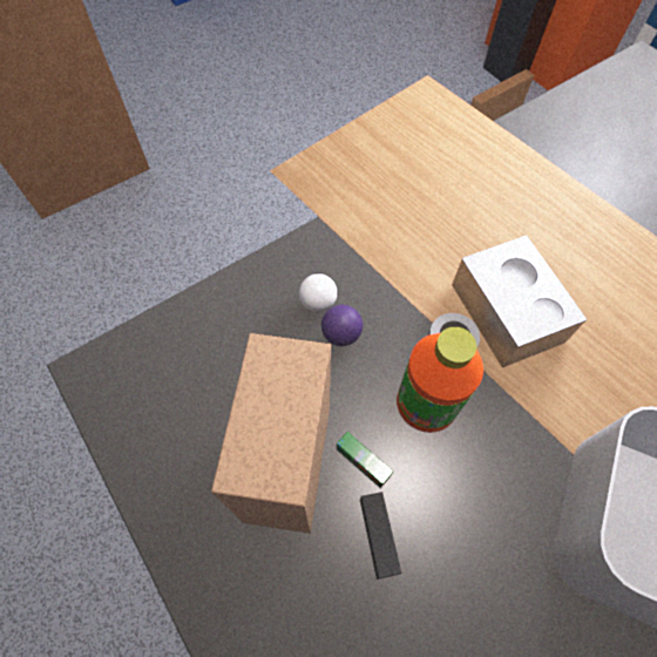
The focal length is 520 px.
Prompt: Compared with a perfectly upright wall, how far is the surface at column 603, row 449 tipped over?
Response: 0°

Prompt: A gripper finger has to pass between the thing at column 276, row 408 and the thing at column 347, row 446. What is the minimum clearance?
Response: 12 millimeters

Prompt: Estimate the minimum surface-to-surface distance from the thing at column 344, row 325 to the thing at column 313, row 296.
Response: 6 millimeters

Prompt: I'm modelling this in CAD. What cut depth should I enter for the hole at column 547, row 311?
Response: 4 millimeters

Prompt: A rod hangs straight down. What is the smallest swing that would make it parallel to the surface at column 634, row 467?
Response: 90°

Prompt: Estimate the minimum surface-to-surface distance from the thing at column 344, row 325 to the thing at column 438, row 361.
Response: 61 millimeters

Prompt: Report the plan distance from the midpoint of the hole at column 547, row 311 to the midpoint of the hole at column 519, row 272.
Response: 49 millimeters

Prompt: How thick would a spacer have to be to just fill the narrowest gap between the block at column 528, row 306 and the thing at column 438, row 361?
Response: 58 millimeters

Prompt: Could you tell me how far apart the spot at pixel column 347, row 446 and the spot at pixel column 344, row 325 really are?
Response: 116 millimeters

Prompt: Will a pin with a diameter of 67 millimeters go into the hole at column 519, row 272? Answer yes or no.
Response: no

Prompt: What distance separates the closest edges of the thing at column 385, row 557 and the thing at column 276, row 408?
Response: 39 millimeters

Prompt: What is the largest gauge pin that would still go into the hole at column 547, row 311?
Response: 32 millimeters

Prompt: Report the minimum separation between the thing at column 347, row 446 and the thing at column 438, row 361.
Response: 50 millimeters

